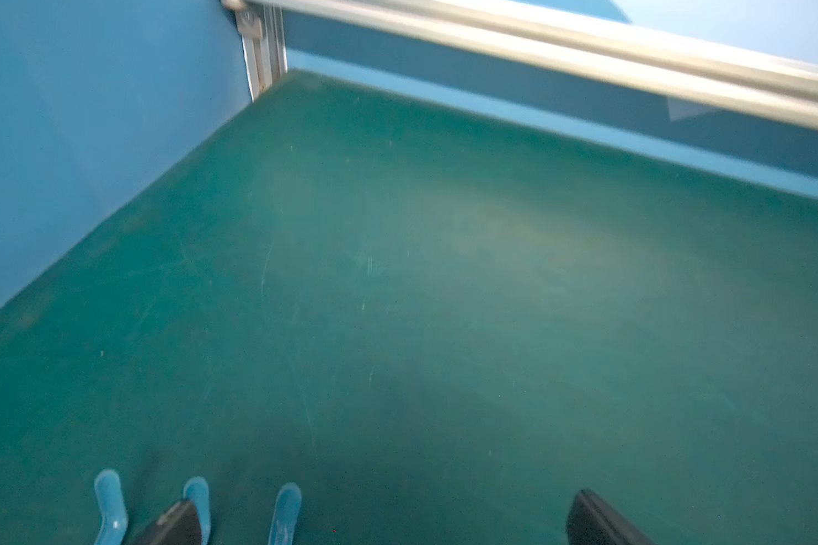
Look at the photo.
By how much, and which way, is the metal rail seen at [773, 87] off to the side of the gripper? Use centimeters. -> 30.9 centimeters to the right.
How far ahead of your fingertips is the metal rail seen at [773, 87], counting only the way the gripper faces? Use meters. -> 0.262 meters.
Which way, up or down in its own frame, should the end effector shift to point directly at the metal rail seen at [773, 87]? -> Up.
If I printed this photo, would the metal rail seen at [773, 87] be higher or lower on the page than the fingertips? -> Higher.
